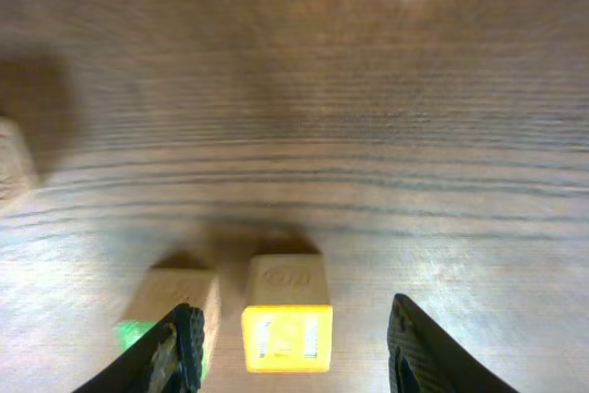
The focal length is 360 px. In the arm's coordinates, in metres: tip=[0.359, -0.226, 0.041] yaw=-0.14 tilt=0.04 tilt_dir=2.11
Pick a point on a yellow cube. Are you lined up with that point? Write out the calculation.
Yellow cube: at (288, 312)
Going straight down, the gripper lands at: (284, 225)
Gap right in the picture ≈ 0.003 m
Gap up in the picture ≈ -0.018 m
Picture right, in the arm's axes = (cos(yaw), sin(yaw)) = (cos(-0.14), sin(-0.14)) = (0.990, -0.140)
Picture up, in the arm's axes = (-sin(yaw), cos(yaw)) = (0.140, 0.990)
Move = gap right × picture right + gap up × picture up = 0.003 × (0.990, -0.140) + (-0.018) × (0.140, 0.990) = (0.000, -0.018) m
Goal = tip + move = (0.359, -0.226) + (0.000, -0.018) = (0.359, -0.244) m
Length of the move = √(0.000² + (-0.018)²) = 0.018 m
Lined up (within 0.02 m)? 0.018 < 0.02, so yes
